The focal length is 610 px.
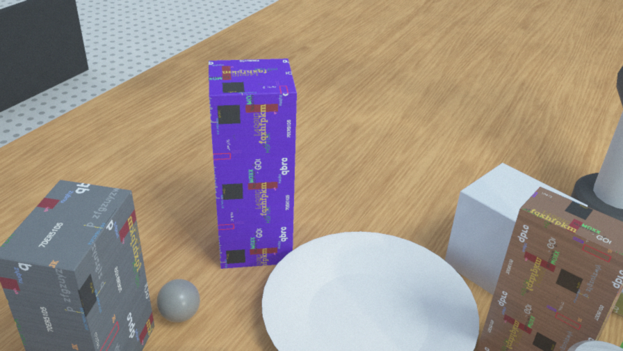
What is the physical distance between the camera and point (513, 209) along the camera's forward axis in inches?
22.53

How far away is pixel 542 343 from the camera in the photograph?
489 millimetres

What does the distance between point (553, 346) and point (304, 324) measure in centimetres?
21.5

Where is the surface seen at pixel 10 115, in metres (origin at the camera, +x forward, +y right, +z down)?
(2.309, -1.140, -0.228)

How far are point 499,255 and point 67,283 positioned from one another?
0.389m

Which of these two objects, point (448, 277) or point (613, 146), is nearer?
point (448, 277)

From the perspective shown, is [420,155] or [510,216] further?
[420,155]

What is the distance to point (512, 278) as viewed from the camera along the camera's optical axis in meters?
0.481

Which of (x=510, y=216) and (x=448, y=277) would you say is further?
(x=448, y=277)

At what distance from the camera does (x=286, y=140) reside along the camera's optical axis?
1.803ft

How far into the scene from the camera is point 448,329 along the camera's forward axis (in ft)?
1.845

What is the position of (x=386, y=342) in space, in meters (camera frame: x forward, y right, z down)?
(0.558, 0.068, 0.152)

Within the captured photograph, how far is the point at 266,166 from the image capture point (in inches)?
22.16

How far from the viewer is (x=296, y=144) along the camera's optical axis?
82.8 cm

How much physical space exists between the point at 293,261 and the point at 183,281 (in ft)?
0.369

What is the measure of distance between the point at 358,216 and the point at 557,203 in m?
0.288

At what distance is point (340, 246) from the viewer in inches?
25.22
